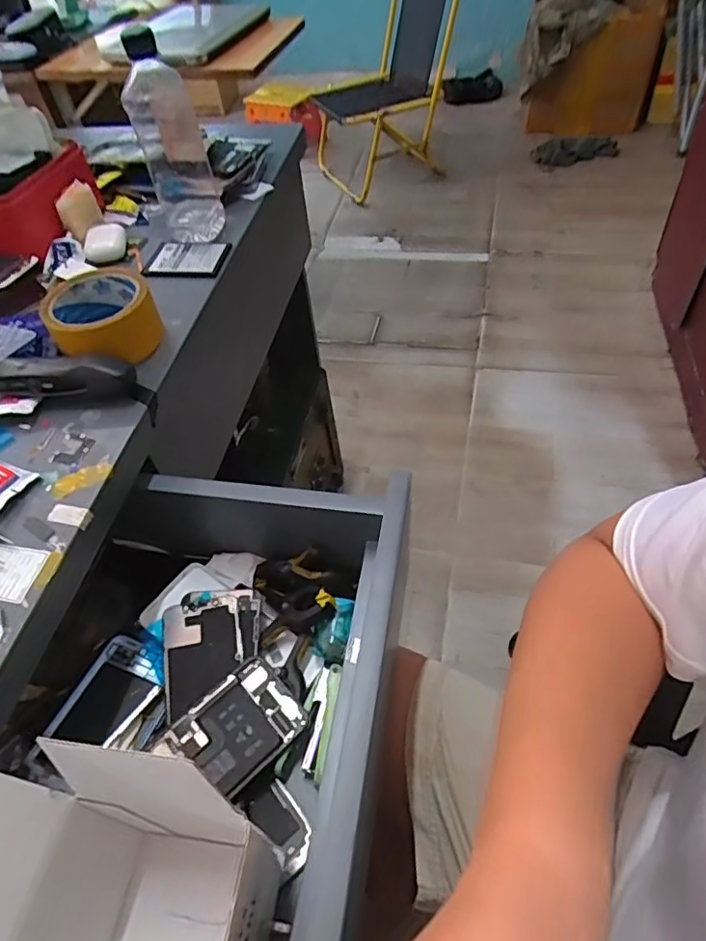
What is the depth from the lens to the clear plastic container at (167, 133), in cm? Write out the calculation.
Edges: (130, 28), (208, 242)
Physical span across the view ≈ 24.8 cm
Span in pixels = √((208 - 130)² + (242 - 28)²) = 228 px
Focal length ≈ 570 px
Distance from the camera = focal length × physical span / span in pixels = 570 × 24.8 / 228 = 62.0 cm
